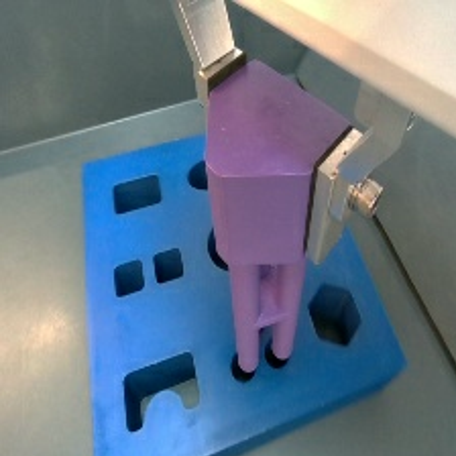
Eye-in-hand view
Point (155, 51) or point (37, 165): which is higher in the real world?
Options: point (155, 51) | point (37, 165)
point (155, 51)
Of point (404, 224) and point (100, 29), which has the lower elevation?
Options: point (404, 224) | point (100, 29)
point (404, 224)
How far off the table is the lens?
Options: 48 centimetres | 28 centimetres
28 centimetres
